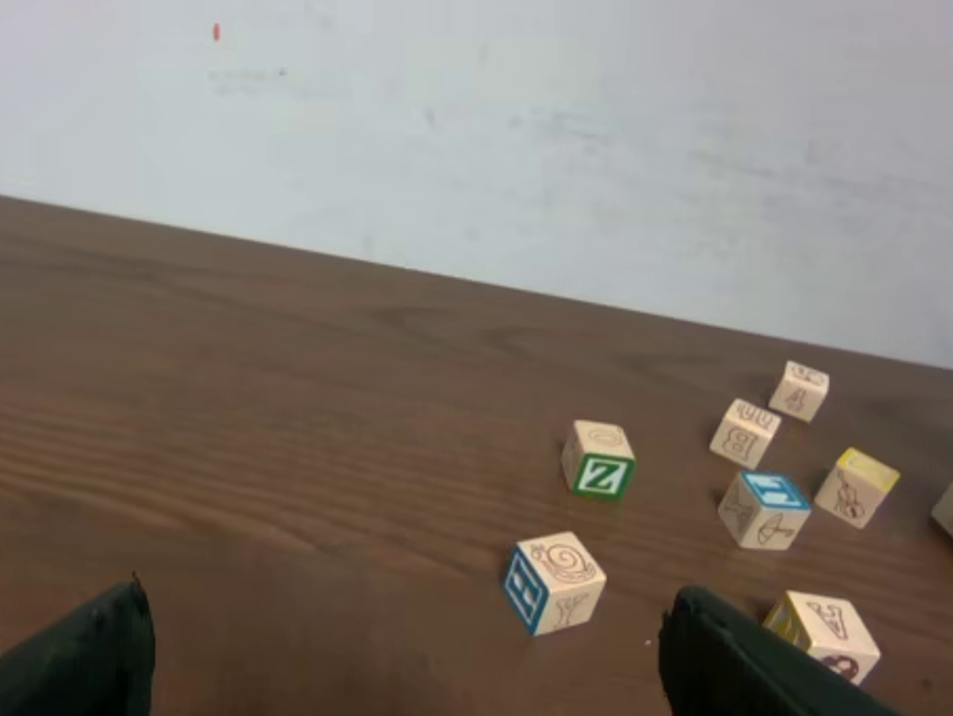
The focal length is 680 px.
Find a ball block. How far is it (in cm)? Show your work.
Pixel: (748, 429)
Edges: (732, 459), (757, 408)
Apparent span = sqrt((757 - 732)^2 + (459 - 408)^2) = 57 px
Physical span ≈ 3.5 cm
Depth = focal length * physical span / apparent span = 680 * 3.5 / 57 = 41.8 cm
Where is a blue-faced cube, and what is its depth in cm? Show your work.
Pixel: (763, 511)
Edges: (741, 545), (785, 476)
Apparent span = sqrt((785 - 741)^2 + (545 - 476)^2) = 82 px
Physical span ≈ 4.5 cm
Depth = focal length * physical span / apparent span = 680 * 4.5 / 82 = 37.3 cm
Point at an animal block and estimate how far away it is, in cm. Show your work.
Pixel: (859, 481)
Edges: (839, 515), (873, 460)
Apparent span = sqrt((873 - 839)^2 + (515 - 460)^2) = 65 px
Physical span ≈ 3.8 cm
Depth = focal length * physical span / apparent span = 680 * 3.8 / 65 = 39.8 cm
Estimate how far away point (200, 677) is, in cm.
25.4
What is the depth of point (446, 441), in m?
0.40
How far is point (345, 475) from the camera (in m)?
0.36
